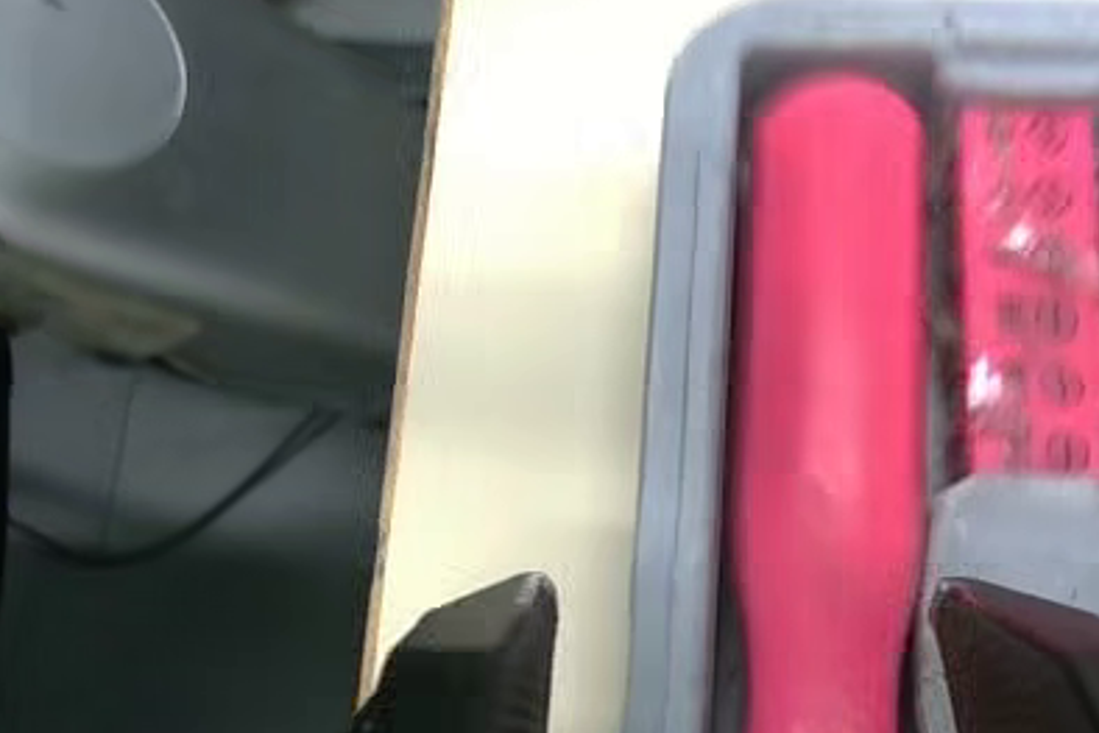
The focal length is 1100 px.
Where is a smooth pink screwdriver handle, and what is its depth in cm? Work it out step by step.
Pixel: (827, 366)
Endpoints: (734, 461), (924, 461)
Apparent size = 924 - 734 = 190 px
Actual size ~ 2.1 cm
Depth = focal length * actual size / apparent size = 1100 * 2.1 / 190 = 12.2 cm
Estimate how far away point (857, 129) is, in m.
0.128
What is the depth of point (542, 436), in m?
0.141
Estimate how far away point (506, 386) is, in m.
0.143
